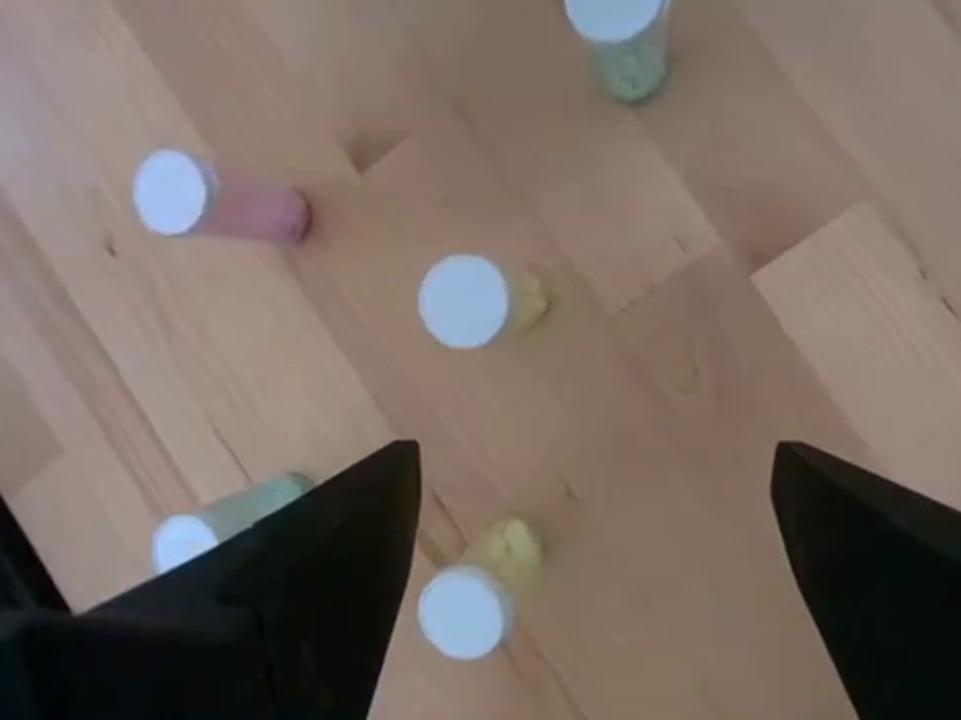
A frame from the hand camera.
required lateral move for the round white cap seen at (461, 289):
left
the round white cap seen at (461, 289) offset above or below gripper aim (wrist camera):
up 8 millimeters
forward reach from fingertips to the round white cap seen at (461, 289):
84 millimeters
